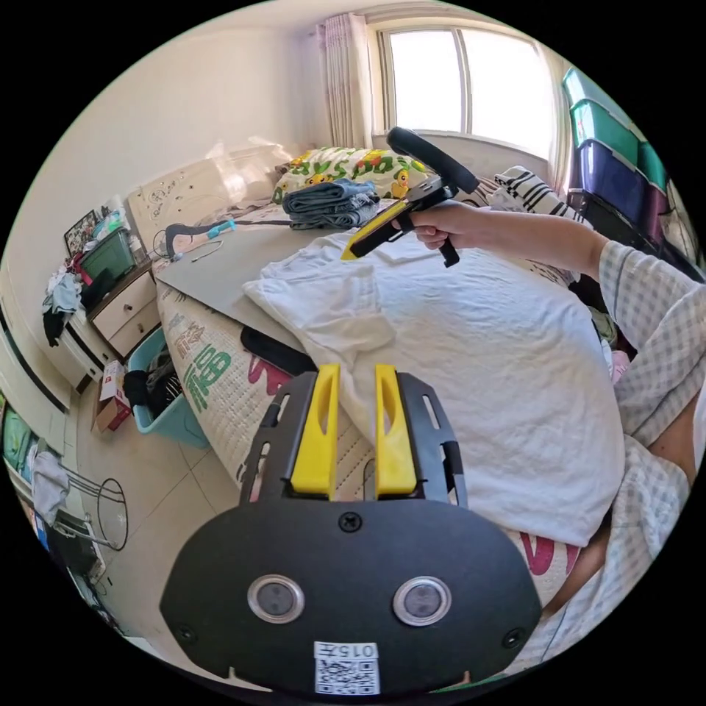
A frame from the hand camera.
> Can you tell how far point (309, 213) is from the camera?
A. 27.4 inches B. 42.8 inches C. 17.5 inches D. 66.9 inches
A
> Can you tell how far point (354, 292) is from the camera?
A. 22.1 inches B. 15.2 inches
B
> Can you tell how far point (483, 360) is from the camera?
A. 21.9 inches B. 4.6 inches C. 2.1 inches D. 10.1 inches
D
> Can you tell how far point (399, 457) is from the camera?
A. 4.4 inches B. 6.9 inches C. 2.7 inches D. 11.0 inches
C
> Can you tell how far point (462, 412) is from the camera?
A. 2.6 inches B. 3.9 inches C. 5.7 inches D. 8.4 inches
D
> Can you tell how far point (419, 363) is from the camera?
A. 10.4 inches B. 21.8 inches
A
